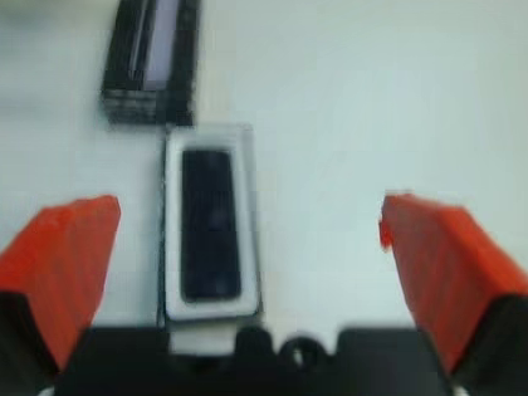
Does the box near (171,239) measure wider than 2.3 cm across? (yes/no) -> yes
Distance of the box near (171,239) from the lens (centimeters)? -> 17.9 cm
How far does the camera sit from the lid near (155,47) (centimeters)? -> 22.1 cm
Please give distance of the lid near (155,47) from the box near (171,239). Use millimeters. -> 122 mm
